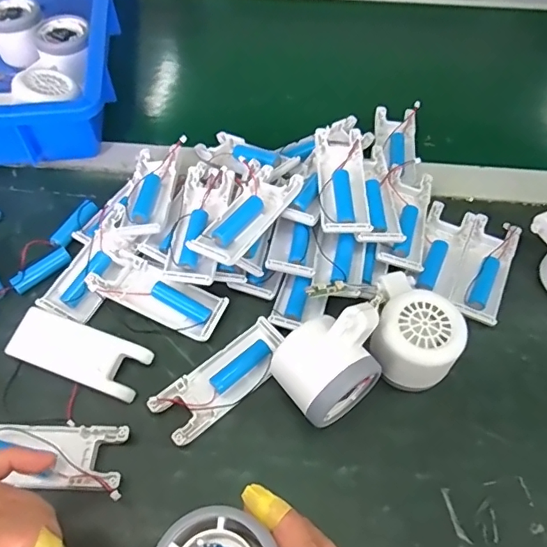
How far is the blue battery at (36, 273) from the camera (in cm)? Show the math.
Edges: (13, 288), (68, 252)
Real size ≈ 5.5 cm
Size in the image = √((68 − 13)² + (288 − 252)²) = 66 px
Focal length ≈ 500 px
Depth = focal length × real size / size in the image = 500 × 5.5 / 66 = 41.7 cm
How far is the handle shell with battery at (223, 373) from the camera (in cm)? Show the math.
Edges: (154, 413), (273, 326)
Real size ≈ 10.7 cm
Size in the image = √((273 − 154)² + (413 − 326)²) = 147 px
Depth = focal length × real size / size in the image = 500 × 10.7 / 147 = 36.4 cm
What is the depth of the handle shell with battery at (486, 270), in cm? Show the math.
Edges: (505, 223), (478, 322)
Real size ≈ 8.6 cm
Size in the image = √((505 − 478)² + (322 − 223)²) = 103 px
Depth = focal length × real size / size in the image = 500 × 8.6 / 103 = 41.7 cm
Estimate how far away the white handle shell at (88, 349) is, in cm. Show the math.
Edges: (7, 343), (135, 394)
Real size ≈ 10.2 cm
Size in the image = √((135 − 7)² + (394 − 343)²) = 138 px
Depth = focal length × real size / size in the image = 500 × 10.2 / 138 = 37.0 cm
